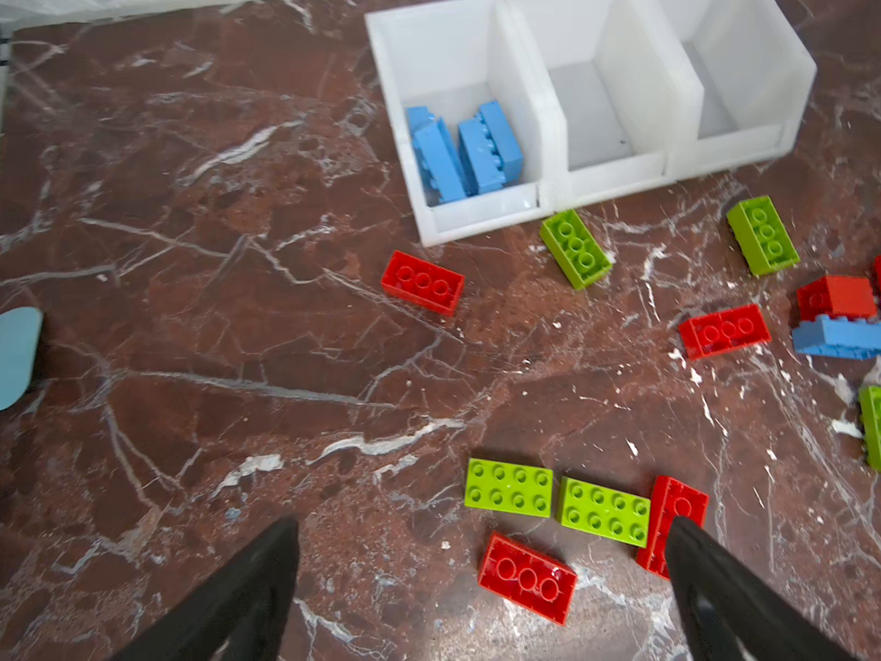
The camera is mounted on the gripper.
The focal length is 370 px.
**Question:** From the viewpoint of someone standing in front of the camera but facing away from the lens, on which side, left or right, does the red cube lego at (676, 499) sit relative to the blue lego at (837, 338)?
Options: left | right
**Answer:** left

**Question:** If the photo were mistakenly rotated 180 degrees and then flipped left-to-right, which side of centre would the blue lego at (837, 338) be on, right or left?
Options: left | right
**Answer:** right

